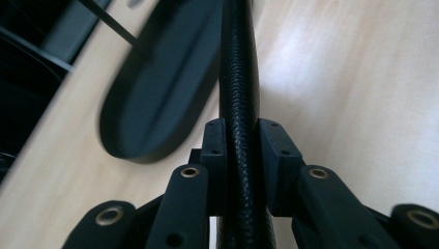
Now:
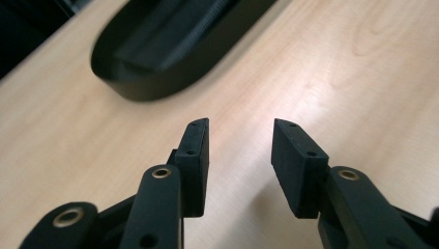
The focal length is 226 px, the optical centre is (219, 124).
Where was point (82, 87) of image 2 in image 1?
[95, 156]
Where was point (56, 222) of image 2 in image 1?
on the gripper
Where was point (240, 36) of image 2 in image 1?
[208, 99]
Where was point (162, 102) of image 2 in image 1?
[164, 161]
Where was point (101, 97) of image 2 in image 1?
[114, 162]
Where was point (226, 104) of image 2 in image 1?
hidden
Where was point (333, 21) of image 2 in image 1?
[271, 78]
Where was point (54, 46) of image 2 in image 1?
[54, 119]
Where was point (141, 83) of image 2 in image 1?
[146, 156]
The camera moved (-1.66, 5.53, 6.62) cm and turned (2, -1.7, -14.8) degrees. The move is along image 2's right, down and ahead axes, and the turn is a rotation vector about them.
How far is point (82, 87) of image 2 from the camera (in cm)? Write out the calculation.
Match in image 1: (95, 156)
Lens distortion: small
Without the rotation = (95, 156) rotated by (-2, 1.7, 14.8) degrees = (98, 132)
Shift in y = 132 - 87 = 45 px
Pixels from centre = 132 - 124 = 8 px
Depth = (focal length × move down - pixels from centre × move ahead) / shift = (226 × 5.53 - 8 × 6.62) / 45 = (1249.78 - 52.96) / 45 = 1196.82 / 45 = 26.6 cm
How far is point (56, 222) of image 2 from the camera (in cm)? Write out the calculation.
Match in image 1: it moves with the camera, so can't triangulate
Estimated depth ≈ 5.2 cm
